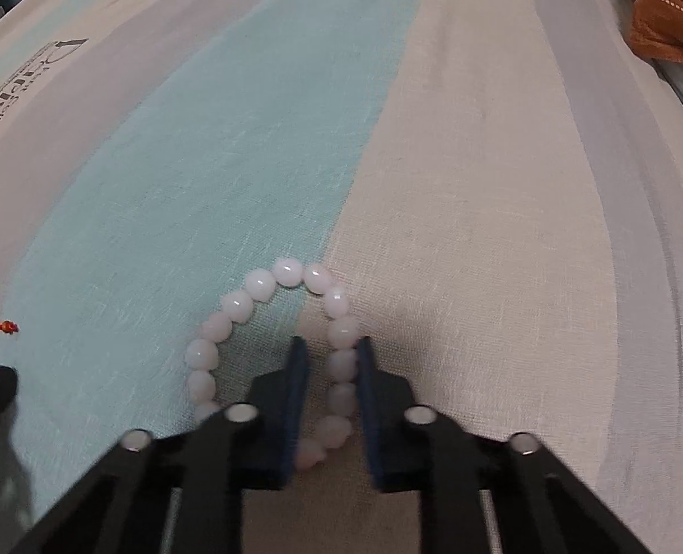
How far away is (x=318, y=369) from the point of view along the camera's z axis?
4.63 inches

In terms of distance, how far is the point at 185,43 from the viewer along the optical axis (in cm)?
20.3

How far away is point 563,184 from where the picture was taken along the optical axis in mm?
170

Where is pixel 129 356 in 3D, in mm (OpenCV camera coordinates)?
(-81, 31, 112)

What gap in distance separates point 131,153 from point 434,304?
6.70 inches

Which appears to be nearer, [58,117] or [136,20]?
[58,117]

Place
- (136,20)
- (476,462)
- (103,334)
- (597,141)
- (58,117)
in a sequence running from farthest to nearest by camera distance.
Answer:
(136,20) → (597,141) → (58,117) → (103,334) → (476,462)

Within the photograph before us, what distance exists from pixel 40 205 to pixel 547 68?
403mm

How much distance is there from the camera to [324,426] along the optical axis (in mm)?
108

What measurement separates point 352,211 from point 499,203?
7.5 cm

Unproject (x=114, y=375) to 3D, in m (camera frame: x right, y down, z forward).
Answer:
(-0.087, 0.039, 0.108)

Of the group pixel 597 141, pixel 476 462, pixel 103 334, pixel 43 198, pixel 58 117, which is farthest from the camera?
pixel 597 141

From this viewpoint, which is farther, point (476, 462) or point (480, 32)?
point (480, 32)

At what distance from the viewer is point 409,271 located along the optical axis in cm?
13.8

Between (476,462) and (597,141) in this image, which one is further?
(597,141)

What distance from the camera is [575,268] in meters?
0.14

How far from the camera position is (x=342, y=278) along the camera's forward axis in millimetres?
133

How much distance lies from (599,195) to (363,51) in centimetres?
18.7

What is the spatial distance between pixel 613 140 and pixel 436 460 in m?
0.29

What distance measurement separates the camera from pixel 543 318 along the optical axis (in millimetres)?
133

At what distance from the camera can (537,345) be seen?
12.8 centimetres

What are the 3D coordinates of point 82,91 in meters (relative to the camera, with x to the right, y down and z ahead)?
(-0.199, -0.140, 0.179)

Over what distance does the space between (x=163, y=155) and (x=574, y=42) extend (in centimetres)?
45.4
